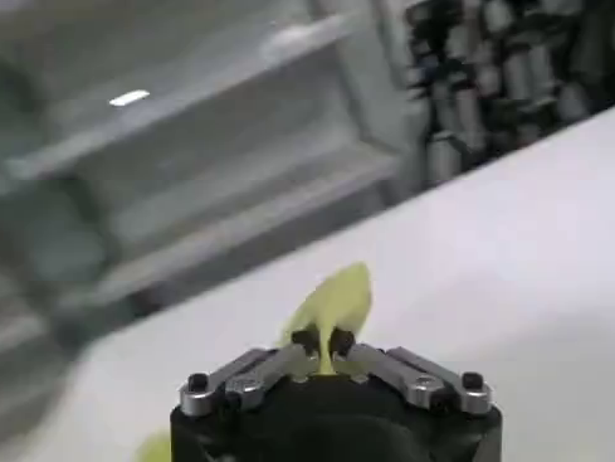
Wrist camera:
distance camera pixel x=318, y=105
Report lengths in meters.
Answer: 1.410 meters
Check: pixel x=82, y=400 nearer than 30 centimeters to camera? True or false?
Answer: false
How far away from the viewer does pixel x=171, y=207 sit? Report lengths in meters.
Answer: 1.428 meters
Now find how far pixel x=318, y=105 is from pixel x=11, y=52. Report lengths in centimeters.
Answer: 95.4 centimeters
